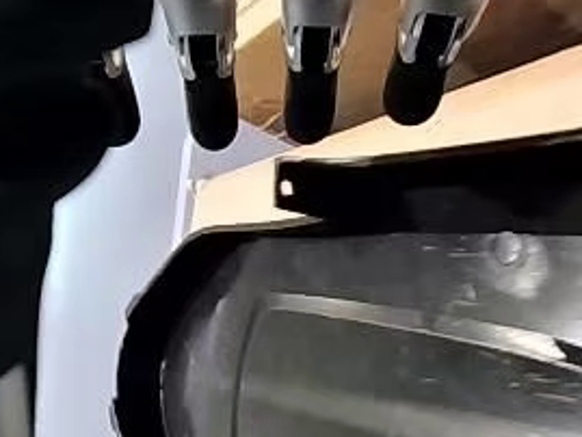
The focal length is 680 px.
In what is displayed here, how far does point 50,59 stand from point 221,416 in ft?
0.768

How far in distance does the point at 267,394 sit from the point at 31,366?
193 millimetres

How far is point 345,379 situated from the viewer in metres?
0.227

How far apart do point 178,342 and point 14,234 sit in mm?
255

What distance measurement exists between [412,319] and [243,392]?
0.086m

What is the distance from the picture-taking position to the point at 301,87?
0.525 feet

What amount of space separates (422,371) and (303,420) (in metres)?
0.053

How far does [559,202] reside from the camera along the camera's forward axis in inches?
7.22

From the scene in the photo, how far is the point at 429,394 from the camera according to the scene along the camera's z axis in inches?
7.87

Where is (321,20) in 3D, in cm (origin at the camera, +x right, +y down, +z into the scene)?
(0.6, -4.1, 14.4)

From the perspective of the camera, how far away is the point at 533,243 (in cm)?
18.8

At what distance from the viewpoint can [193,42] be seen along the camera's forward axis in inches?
5.59

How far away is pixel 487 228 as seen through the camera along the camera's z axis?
200mm

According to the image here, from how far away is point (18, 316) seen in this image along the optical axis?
0.207 feet

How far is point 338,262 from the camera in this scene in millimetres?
243

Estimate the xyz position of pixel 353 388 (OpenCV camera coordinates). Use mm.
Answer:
(21, 56, 222)

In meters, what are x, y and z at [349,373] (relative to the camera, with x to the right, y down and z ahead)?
(0.019, 0.052, 0.226)
